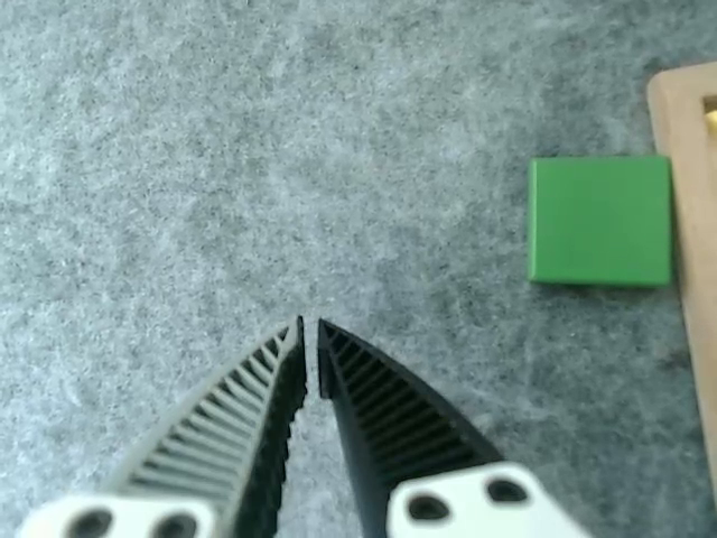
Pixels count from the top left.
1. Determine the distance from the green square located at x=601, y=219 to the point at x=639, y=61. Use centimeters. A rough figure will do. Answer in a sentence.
In the real scene, the green square located at x=601, y=219 and the point at x=639, y=61 are separated by 5cm, point to point.
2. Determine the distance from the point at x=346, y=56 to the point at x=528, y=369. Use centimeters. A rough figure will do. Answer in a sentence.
In the real scene, the point at x=346, y=56 and the point at x=528, y=369 are separated by 11cm, point to point.
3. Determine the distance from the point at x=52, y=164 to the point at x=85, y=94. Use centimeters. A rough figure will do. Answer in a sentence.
In the real scene, the point at x=52, y=164 and the point at x=85, y=94 are separated by 3cm, point to point.
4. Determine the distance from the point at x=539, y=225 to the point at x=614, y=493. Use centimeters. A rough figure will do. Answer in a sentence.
In the real scene, the point at x=539, y=225 and the point at x=614, y=493 are separated by 7cm, point to point.
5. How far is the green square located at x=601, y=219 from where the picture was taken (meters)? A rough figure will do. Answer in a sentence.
Looking through the camera, the green square located at x=601, y=219 is about 0.13m away.
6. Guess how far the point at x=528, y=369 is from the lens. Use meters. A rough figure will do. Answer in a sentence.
Along the camera's viewing axis, the point at x=528, y=369 is 0.14m out.
